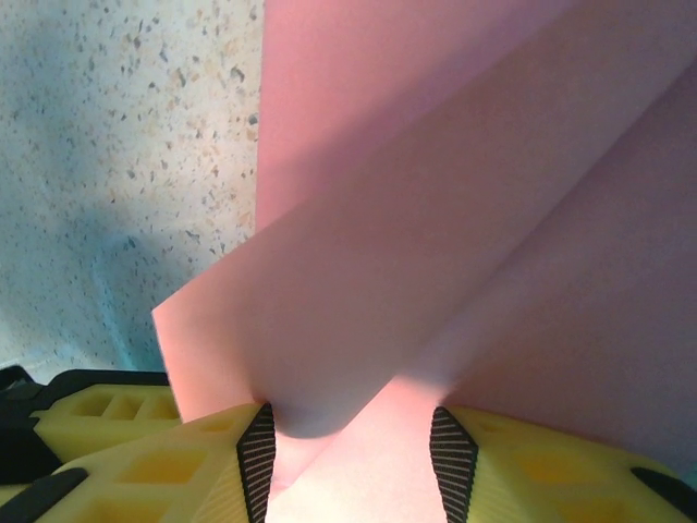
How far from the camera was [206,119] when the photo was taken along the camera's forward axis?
0.355 ft

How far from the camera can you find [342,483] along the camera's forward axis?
0.388 feet

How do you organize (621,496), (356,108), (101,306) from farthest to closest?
(101,306) > (356,108) > (621,496)

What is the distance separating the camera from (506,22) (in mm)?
62

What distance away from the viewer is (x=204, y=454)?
68 mm

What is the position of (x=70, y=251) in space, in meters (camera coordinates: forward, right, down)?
(0.191, -0.127, -0.007)

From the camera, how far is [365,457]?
0.11 metres

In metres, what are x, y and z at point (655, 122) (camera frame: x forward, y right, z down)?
(0.053, 0.038, -0.018)

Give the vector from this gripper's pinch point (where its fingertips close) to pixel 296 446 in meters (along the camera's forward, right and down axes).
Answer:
(0.008, -0.014, 0.008)

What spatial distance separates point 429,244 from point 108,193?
132 mm

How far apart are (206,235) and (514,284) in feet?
0.29

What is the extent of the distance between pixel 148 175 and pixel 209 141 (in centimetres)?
3.5

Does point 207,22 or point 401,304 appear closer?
point 401,304

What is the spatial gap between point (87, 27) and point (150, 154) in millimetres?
43

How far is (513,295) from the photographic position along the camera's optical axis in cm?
6.8

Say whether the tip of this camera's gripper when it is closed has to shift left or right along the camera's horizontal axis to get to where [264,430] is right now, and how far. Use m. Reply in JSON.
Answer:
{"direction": "left", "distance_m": 0.019}

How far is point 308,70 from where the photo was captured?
85 mm

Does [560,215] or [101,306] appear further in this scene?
[101,306]

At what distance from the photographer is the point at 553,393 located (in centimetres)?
7.1

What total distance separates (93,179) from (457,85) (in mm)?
143

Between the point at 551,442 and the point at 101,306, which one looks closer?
the point at 551,442

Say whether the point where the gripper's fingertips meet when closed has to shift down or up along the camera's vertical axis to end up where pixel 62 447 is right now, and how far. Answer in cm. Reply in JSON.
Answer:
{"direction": "down", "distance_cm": 1.8}

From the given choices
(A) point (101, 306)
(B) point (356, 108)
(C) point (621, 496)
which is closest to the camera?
(C) point (621, 496)

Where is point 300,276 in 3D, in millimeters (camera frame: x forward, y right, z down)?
(78, -9, 2)

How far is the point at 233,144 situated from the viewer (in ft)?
0.34

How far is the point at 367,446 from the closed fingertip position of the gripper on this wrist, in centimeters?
1.7

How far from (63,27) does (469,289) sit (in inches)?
6.03
